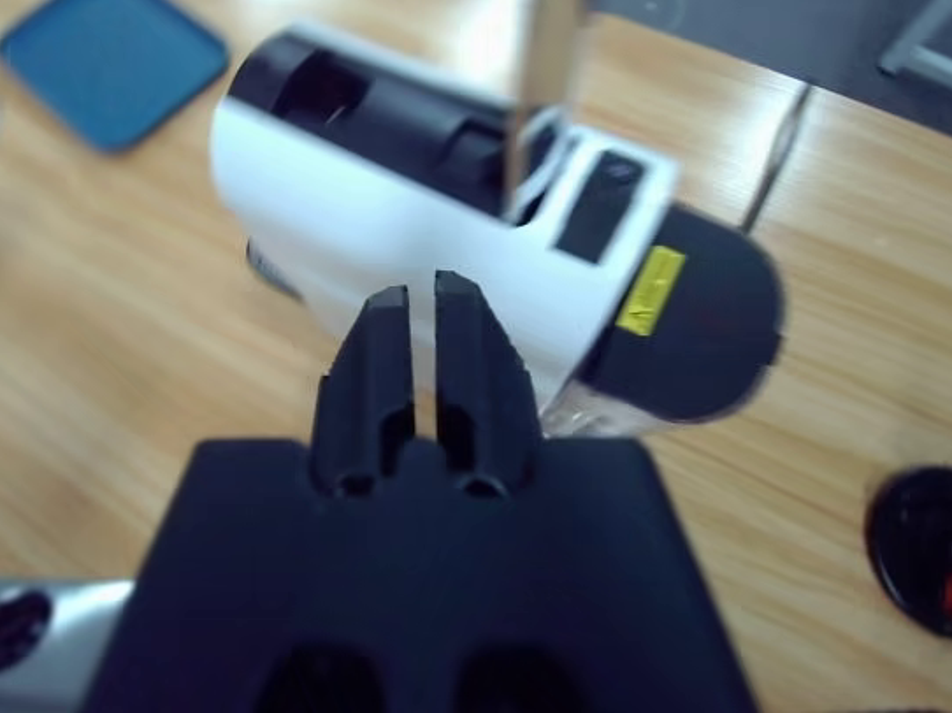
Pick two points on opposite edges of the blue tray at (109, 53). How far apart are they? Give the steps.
True size ≈ 16.9 cm
Edge pixels: (54, 112), (166, 0)
Apparent size = √((166 - 54)² + (112 - 0)²) = 158 px
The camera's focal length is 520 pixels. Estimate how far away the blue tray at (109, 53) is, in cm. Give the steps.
Depth = focal length × true size / apparent size = 520 × 16.9 / 158 = 55.6 cm
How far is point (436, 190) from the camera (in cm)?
20.5
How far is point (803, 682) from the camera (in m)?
0.313
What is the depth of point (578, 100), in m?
0.488
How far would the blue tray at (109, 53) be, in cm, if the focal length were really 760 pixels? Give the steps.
Depth = focal length × true size / apparent size = 760 × 16.9 / 158 = 81.3 cm
